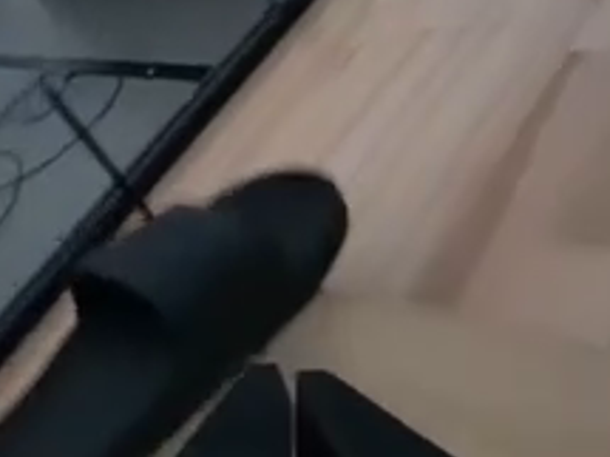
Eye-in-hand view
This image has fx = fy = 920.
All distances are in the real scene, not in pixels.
distance between the point at (15, 114) and the point at (358, 9): 240.5 cm
the point at (458, 401) to the point at (568, 290) straight line: 11.3 cm
the point at (568, 290) vs the point at (458, 401) closest: The point at (458, 401)
